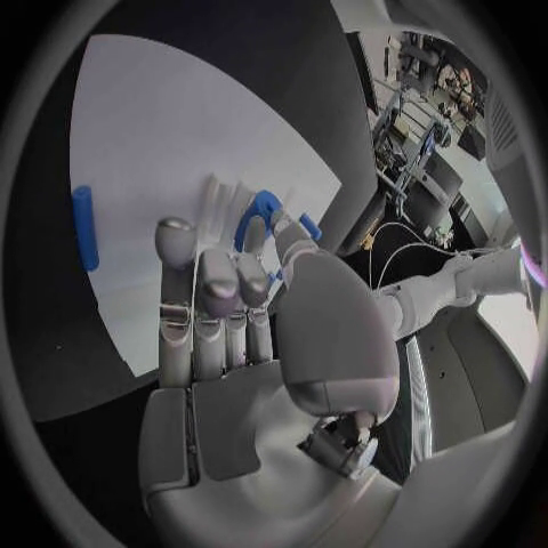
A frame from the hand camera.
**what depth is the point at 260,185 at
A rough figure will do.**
about 6 inches

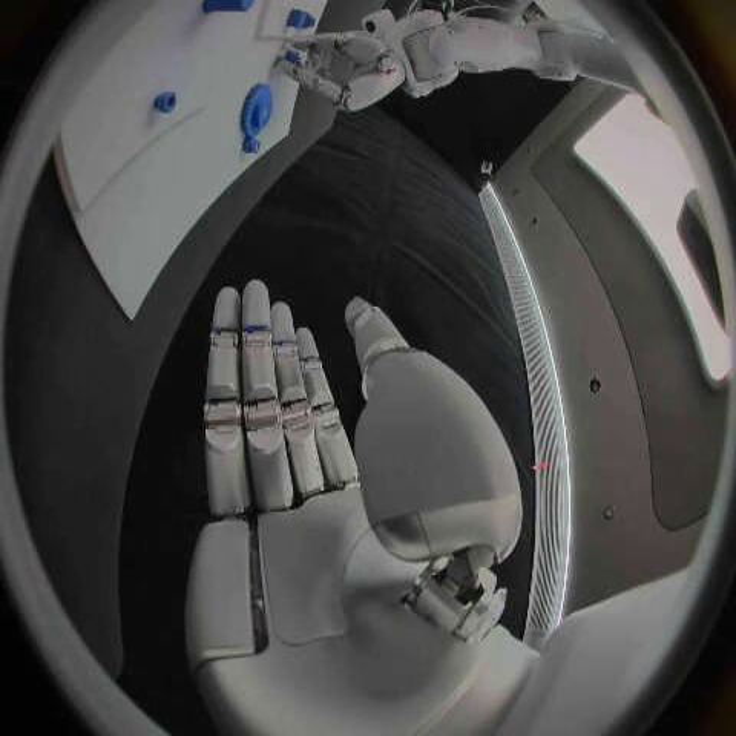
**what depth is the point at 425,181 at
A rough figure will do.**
about 63 inches

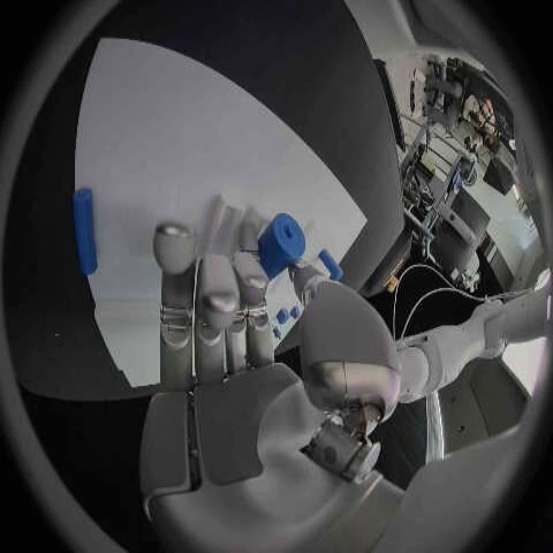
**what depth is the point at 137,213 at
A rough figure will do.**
about 3 inches

